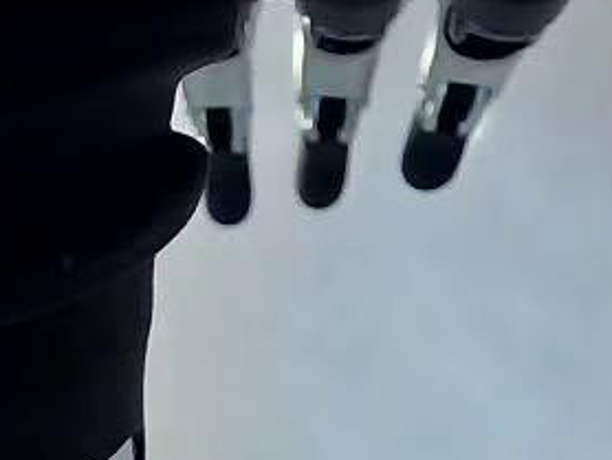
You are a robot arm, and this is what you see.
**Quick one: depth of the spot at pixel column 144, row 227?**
5.9 cm.

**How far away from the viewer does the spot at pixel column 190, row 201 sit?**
6.3 cm.

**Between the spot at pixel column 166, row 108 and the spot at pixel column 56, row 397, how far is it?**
3.0 cm.

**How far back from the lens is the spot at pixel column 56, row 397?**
6.2 cm.

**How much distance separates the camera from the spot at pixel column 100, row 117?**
5.3 cm.

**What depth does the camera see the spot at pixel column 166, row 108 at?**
5.8 cm.

